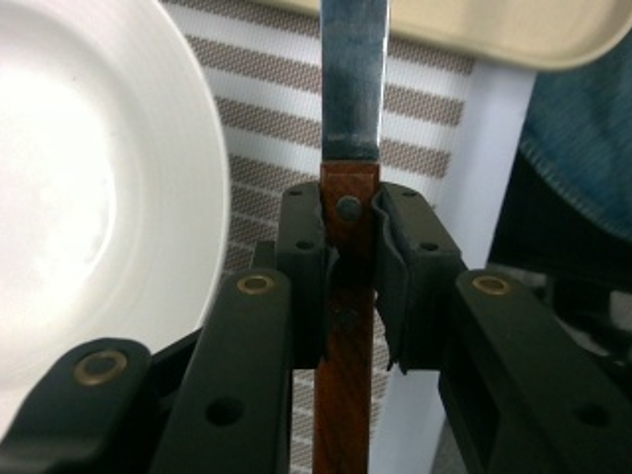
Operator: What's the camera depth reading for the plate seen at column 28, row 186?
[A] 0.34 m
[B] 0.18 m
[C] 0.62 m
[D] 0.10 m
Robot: B
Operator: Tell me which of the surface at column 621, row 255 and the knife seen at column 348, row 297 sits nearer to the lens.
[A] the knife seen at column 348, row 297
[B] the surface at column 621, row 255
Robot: A
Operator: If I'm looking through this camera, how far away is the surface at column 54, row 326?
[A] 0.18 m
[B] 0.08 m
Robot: A
